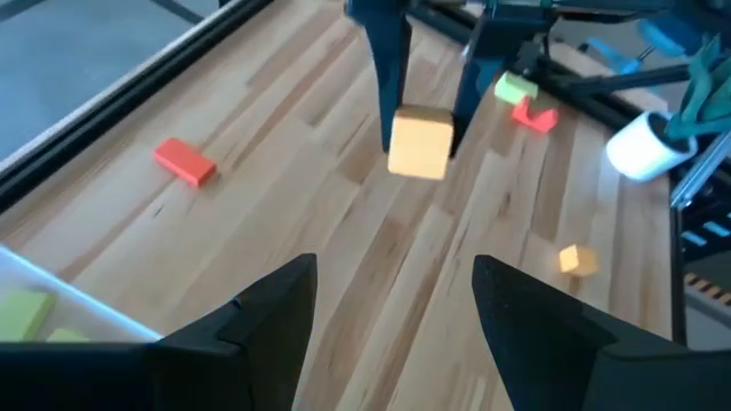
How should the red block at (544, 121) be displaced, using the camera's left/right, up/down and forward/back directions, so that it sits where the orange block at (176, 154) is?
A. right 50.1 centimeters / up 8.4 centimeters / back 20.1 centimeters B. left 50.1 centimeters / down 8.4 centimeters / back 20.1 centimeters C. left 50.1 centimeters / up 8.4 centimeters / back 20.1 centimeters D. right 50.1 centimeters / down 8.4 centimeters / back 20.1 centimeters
B.
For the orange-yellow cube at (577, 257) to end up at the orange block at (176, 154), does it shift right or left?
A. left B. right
A.
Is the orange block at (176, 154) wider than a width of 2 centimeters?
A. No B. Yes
B.
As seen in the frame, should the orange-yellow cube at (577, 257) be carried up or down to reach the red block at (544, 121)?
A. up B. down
A.
